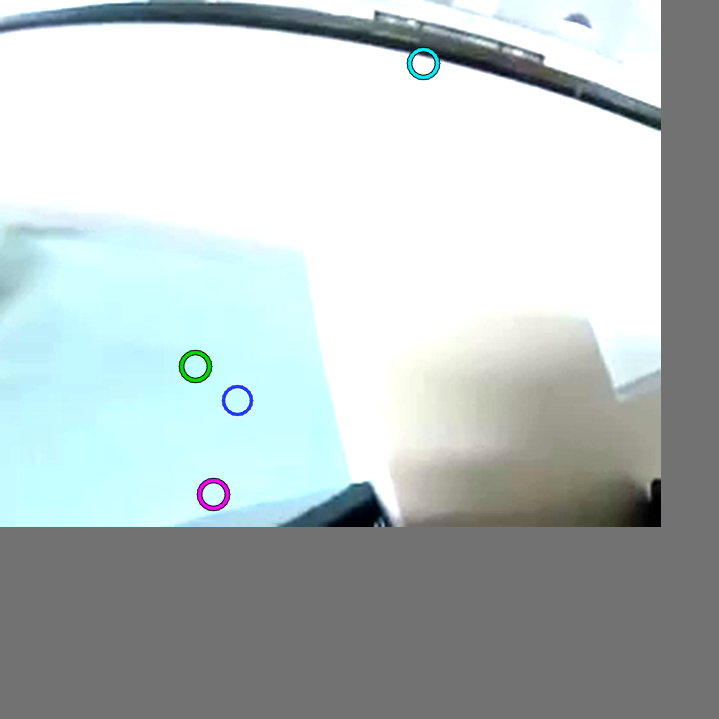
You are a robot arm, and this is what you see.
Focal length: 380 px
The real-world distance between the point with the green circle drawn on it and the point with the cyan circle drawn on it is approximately 0.348 metres.
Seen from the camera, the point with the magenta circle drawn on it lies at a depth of 0.226 metres.
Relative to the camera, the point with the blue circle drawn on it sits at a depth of 0.293 metres.
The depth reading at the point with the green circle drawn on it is 0.321 metres.
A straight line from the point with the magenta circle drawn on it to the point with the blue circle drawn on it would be 0.076 metres long.
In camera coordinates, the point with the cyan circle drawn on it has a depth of 0.372 metres.
